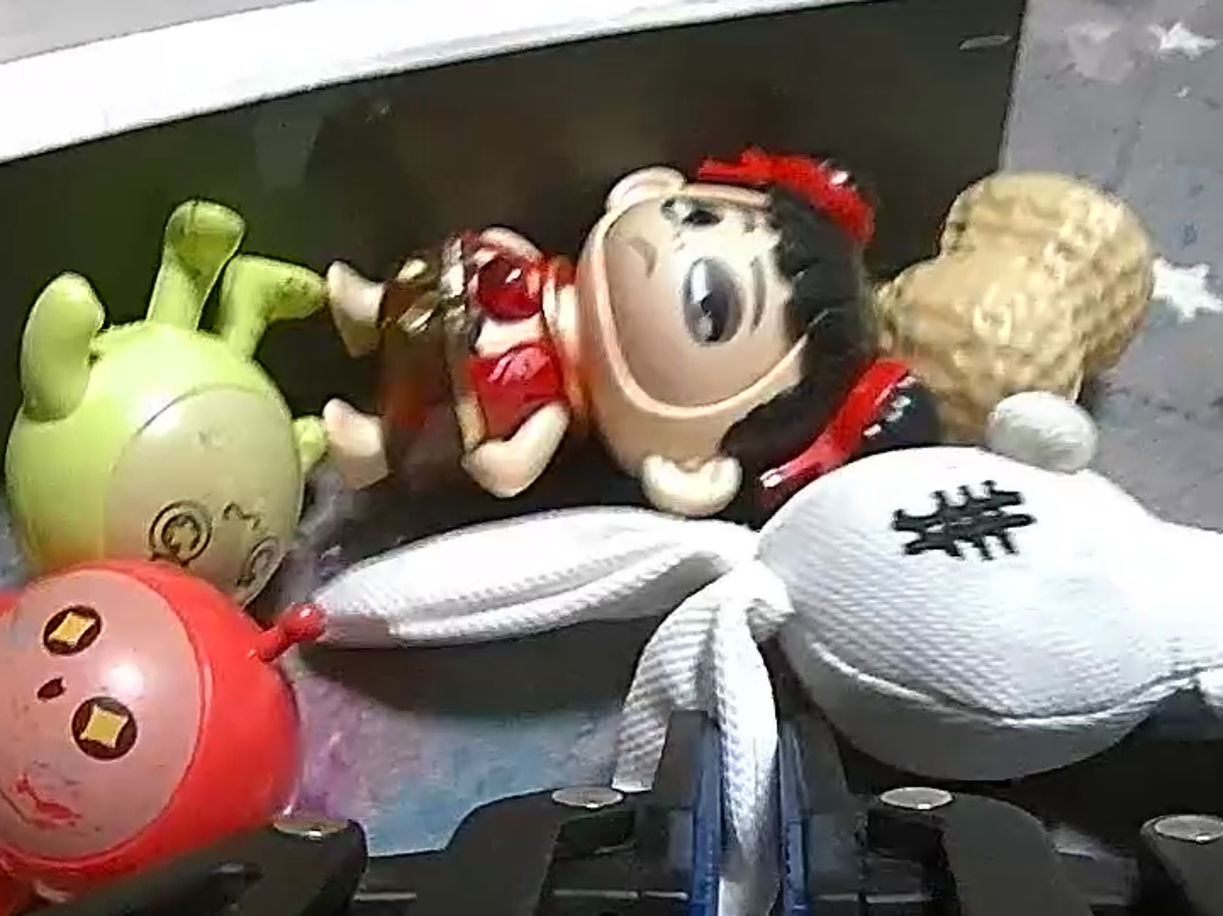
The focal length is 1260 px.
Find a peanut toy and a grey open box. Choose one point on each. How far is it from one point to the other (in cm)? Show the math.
Peanut toy: pixel (1028, 299), depth ≈ 22.3 cm
Grey open box: pixel (335, 92), depth ≈ 19.3 cm
Difference across the image ≈ 12.2 cm
Depth difference = 22.3 - 19.3 = 3.0 cm
Total distance = √(difference across the image² + depth difference²) = √(12.2² + 3.0²) = 12.6 cm
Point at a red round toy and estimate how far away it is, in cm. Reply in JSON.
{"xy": [114, 740], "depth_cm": 13.1}
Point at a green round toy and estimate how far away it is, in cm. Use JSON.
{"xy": [156, 450], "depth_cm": 16.7}
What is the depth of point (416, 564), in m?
0.182
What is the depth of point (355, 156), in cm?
20.3
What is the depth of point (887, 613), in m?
0.158
